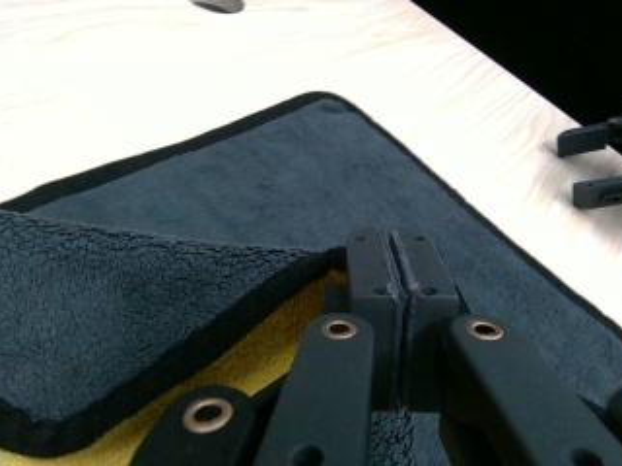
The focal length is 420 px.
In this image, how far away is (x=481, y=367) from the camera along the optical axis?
60 mm

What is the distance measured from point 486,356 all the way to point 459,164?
270 millimetres

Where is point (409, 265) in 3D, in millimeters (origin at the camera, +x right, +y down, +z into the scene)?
(21, 7, 89)

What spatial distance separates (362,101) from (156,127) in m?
0.153

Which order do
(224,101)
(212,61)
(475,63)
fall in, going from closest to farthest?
1. (224,101)
2. (212,61)
3. (475,63)

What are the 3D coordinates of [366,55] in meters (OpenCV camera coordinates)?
(0.049, -0.157, 0.369)

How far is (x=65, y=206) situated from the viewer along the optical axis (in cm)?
19.5

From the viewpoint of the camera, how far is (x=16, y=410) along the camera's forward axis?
0.123 meters

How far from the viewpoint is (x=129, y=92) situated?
0.837ft

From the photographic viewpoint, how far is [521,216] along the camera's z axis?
0.292m

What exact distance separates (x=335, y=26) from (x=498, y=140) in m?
0.181

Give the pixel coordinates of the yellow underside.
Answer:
(257, 358)

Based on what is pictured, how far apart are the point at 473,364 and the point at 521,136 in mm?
362

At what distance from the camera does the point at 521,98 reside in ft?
1.364

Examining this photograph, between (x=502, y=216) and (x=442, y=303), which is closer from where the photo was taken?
(x=442, y=303)

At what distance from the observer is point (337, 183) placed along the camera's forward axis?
0.253m

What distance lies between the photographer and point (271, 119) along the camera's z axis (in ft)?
0.903

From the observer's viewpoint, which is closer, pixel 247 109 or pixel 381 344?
pixel 381 344
